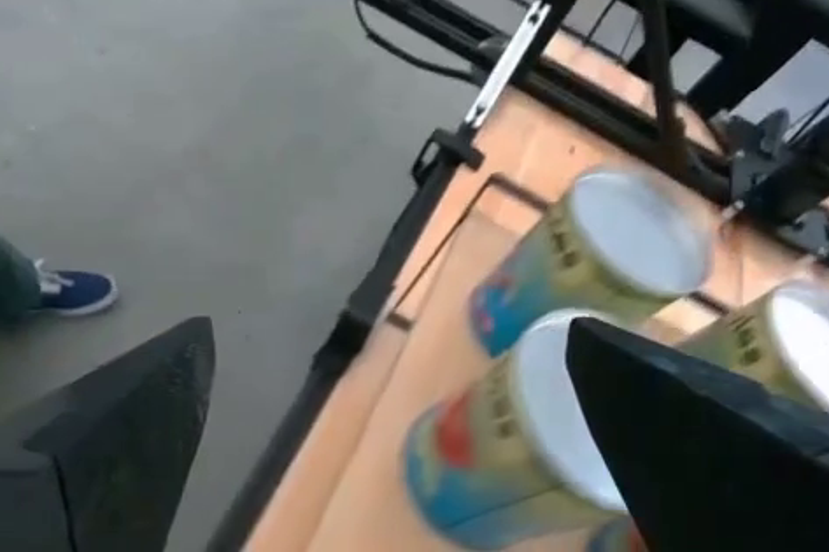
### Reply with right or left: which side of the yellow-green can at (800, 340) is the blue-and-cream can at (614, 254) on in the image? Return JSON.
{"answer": "left"}

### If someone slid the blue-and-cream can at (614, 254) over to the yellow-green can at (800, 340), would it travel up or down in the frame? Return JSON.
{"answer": "down"}

